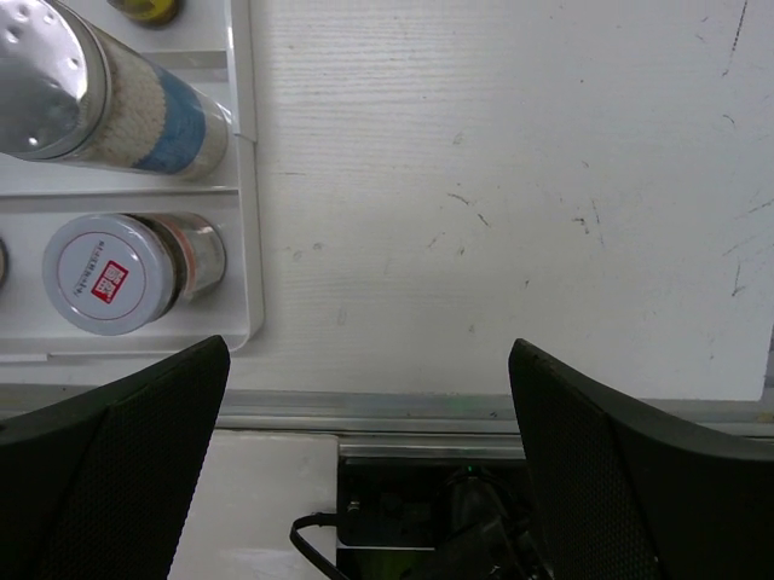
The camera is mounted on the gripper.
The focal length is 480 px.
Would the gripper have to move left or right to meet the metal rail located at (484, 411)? right
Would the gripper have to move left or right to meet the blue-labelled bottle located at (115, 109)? left
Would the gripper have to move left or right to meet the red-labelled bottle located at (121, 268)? left
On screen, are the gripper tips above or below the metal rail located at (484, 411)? above
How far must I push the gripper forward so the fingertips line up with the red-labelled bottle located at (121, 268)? 7.5 centimetres
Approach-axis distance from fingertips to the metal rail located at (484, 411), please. 7.8 centimetres
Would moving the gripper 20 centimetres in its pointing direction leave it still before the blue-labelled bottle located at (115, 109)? nope
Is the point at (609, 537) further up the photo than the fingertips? nope
